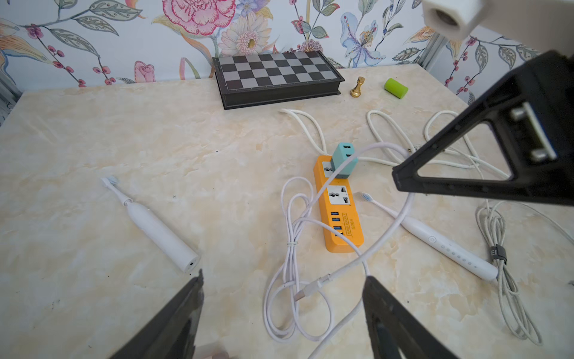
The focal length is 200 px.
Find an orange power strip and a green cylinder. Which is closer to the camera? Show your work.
Orange power strip: at (339, 216), depth ≈ 30.9 cm
Green cylinder: at (395, 87), depth ≈ 56.5 cm
Compare the depths: 30.9 < 56.5
Closer: orange power strip
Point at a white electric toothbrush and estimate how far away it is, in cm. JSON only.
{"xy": [479, 267], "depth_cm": 29.3}
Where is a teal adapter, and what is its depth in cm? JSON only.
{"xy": [345, 150], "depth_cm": 32.6}
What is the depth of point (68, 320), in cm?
23.3
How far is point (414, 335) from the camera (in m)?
0.06
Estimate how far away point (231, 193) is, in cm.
34.6
